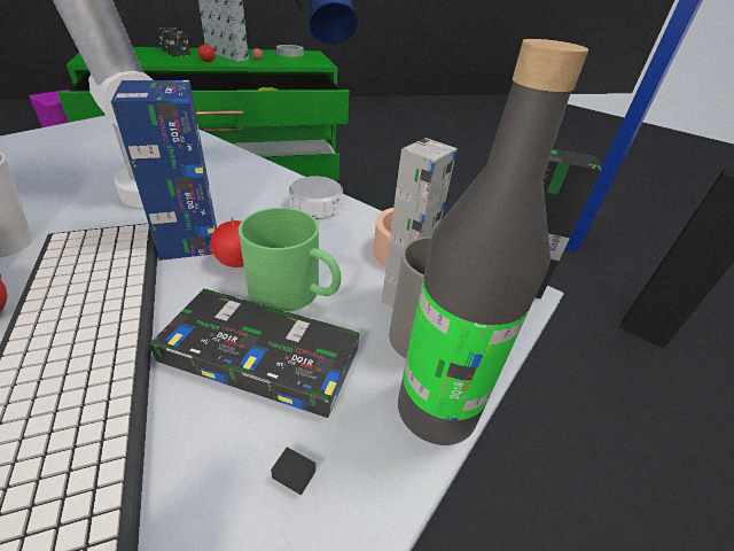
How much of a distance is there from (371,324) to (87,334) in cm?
28.5

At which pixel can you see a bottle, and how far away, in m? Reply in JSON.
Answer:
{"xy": [487, 256], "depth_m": 0.231}

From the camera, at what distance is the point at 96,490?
285mm

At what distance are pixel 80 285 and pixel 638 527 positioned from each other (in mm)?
1267

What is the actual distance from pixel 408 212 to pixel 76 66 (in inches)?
58.74

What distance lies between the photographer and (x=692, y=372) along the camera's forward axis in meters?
1.38

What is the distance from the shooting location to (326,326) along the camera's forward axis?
411mm

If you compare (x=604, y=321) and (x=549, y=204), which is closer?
(x=549, y=204)

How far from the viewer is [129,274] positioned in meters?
0.47

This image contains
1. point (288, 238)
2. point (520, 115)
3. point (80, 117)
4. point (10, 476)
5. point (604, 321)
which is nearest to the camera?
point (520, 115)

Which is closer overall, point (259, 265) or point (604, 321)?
point (259, 265)

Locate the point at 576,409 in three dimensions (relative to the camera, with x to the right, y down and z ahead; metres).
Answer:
(0.641, 0.409, 1.229)

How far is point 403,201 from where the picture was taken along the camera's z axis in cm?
39.4

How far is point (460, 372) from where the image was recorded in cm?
28.7

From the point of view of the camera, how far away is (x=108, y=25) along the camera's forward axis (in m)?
0.48

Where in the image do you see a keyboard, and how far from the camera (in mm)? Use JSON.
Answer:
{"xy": [78, 394], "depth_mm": 343}

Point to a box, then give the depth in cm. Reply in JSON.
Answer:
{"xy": [168, 164], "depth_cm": 44.7}

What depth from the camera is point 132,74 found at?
0.51 m

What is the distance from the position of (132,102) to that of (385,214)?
31.6 cm

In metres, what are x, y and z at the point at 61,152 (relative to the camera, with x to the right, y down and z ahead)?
(-0.563, -0.227, 0.739)
